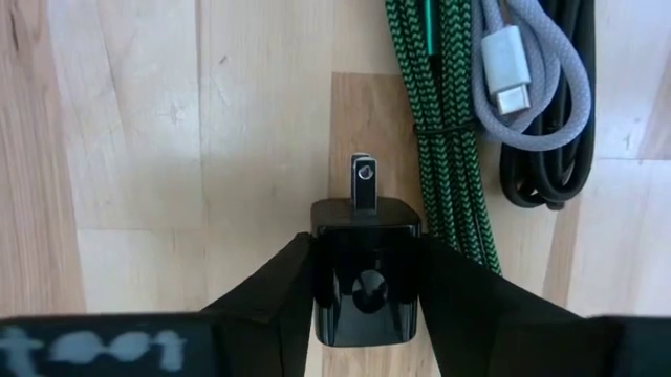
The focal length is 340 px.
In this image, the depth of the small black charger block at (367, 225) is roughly 9 centimetres.
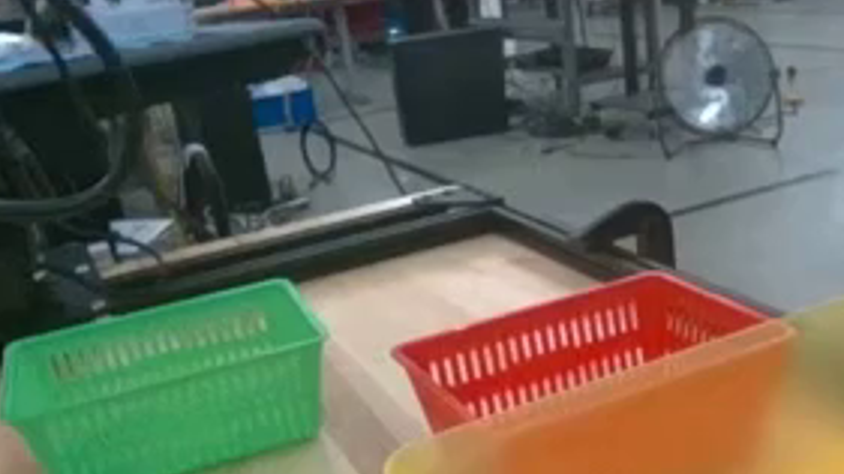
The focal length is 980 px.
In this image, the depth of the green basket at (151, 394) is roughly 46 centimetres.
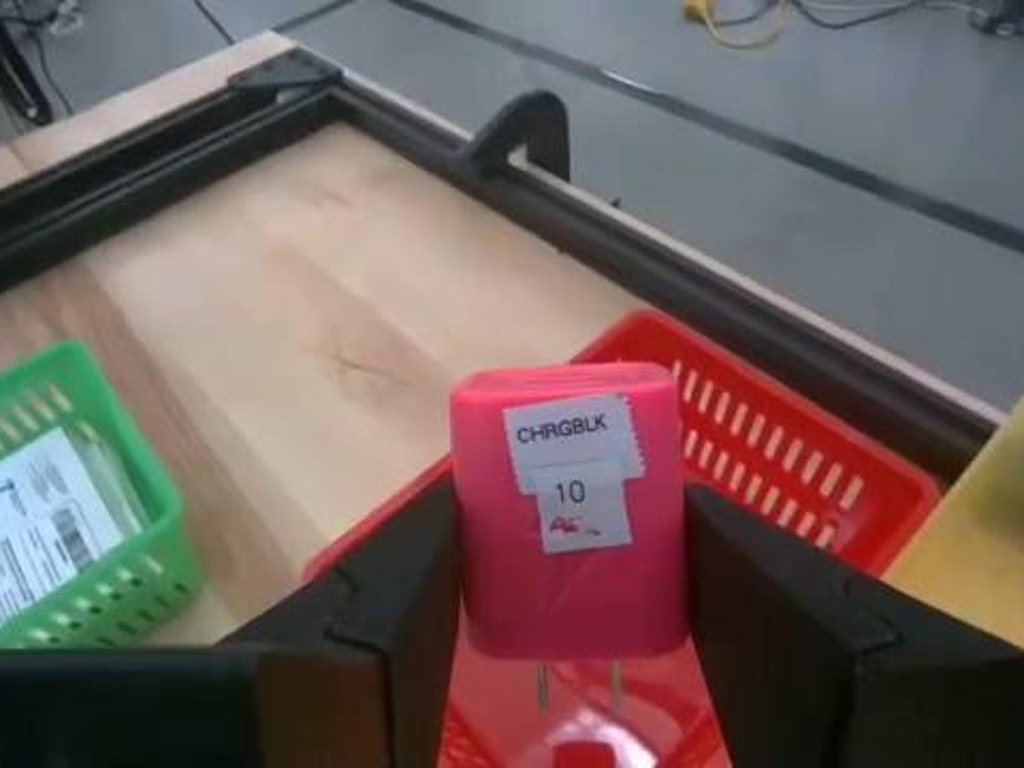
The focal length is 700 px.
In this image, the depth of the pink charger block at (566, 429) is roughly 9 centimetres.
